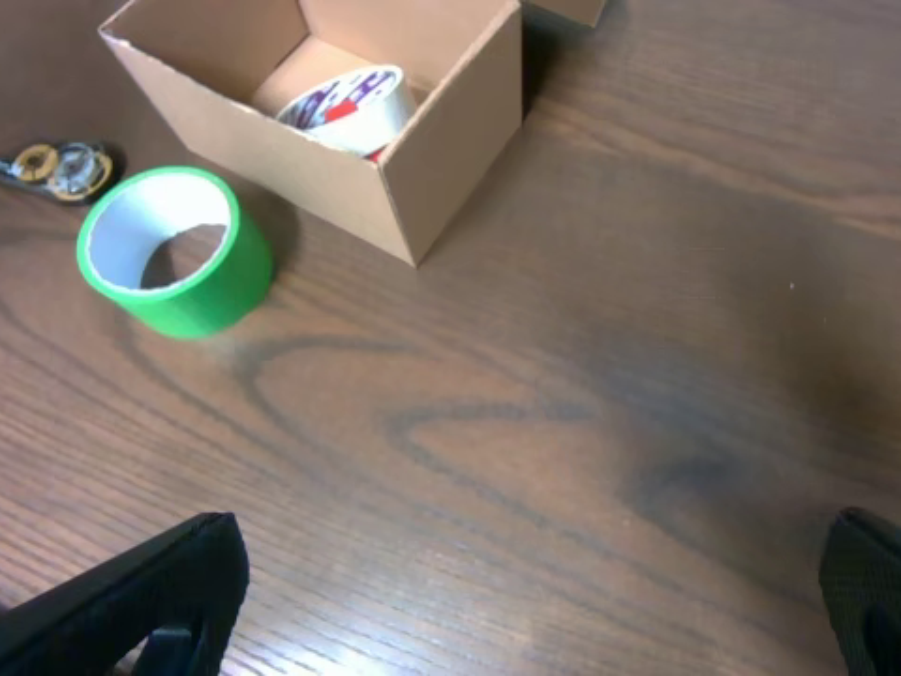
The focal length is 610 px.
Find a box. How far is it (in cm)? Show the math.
Location: (220, 57)
Opposite edges: (175, 132), (513, 132)
Apparent size = 513 − 175 = 338 px
True size ≈ 22.0 cm
Distance = focal length × true size ÷ apparent size = 610 × 22.0 ÷ 338 = 39.7 cm
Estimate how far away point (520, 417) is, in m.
0.342
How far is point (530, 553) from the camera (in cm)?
31.3
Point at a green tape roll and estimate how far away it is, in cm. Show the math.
Location: (169, 199)
Opposite edges: (118, 187), (232, 324)
Apparent size = √((232 − 118)² + (324 − 187)²) = 178 px
True size ≈ 10.0 cm
Distance = focal length × true size ÷ apparent size = 610 × 10.0 ÷ 178 = 34.3 cm
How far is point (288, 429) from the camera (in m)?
0.339
